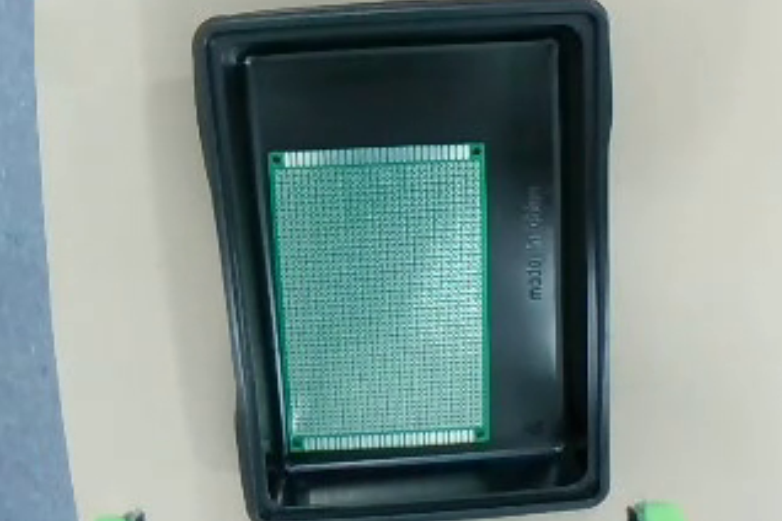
### What would a ruler say the pale green perforated board is, lengthwise? A rough figure will do. Don't use digits.
twelve centimetres

